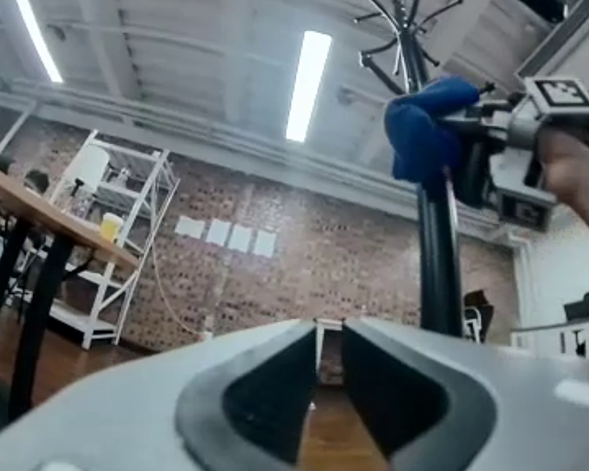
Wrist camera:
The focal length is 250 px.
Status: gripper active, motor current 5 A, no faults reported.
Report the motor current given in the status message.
5 A
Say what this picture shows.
It shows a gripper's view of an indoor room, with a coat rack, a blue item near a second gripper device, a table and shelves in front of a brick wall.
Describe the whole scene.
The view looks up from a gripper in a room with a brick wall, a white ceiling and long bright lights. A coat rack stands on the right, with a hand-held gripper device and a blue item near its top. On the left are a wooden table and a white shelving unit, and four sheets of paper are on the wall.
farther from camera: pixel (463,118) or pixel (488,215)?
Pixel (488,215).
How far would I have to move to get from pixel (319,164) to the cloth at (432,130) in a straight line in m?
2.62m.
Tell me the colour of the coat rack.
The coat rack is black.
